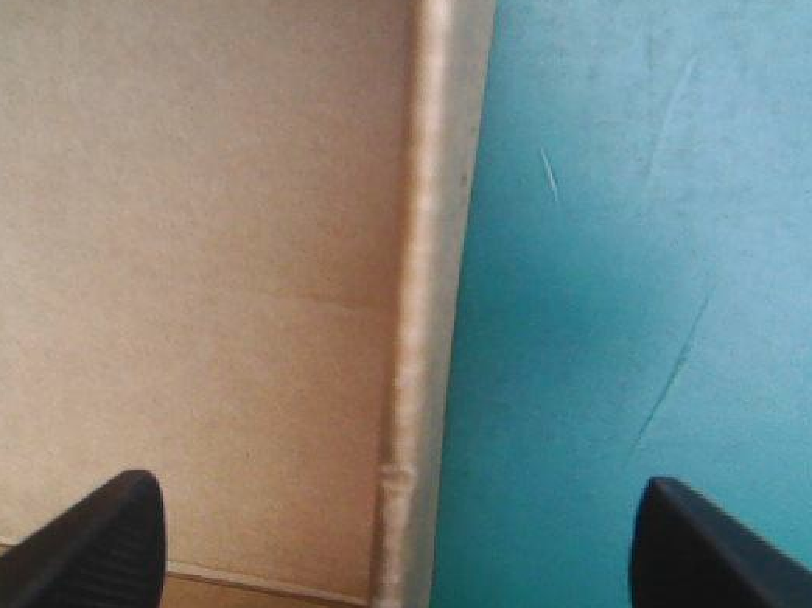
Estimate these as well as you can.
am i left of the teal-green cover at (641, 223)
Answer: Yes.
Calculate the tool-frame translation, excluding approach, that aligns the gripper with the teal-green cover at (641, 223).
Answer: Right by 2.2 inches, up by 1.3 inches.
